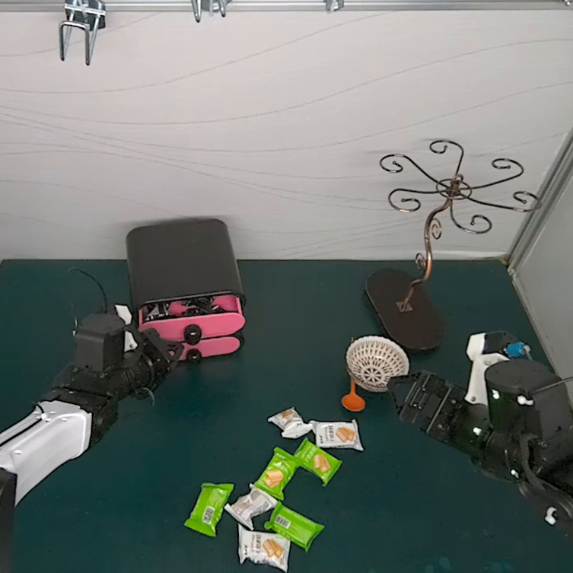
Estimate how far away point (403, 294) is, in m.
1.12
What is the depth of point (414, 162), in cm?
94.7
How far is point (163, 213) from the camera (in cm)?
118.4
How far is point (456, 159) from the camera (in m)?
0.96
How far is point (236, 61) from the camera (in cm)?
93.2
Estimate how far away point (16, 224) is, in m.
1.18
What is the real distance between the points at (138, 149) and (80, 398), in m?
0.57
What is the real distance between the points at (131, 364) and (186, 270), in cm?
28.7
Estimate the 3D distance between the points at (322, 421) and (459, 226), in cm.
39.7
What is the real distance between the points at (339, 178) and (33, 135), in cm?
59.7
